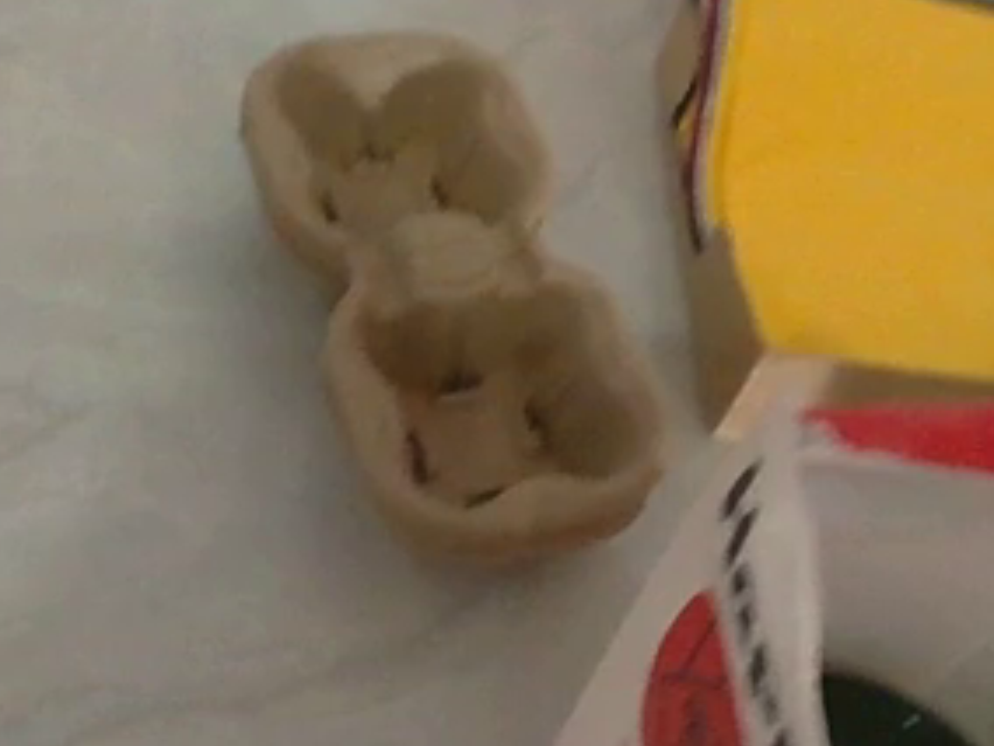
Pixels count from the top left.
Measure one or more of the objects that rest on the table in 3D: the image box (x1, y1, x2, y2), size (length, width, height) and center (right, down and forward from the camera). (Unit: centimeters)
- cardboard cup carrier: [242, 32, 662, 564], [21.4, 10.4, 6.3], [-2.4, -2.1, 49.4] cm

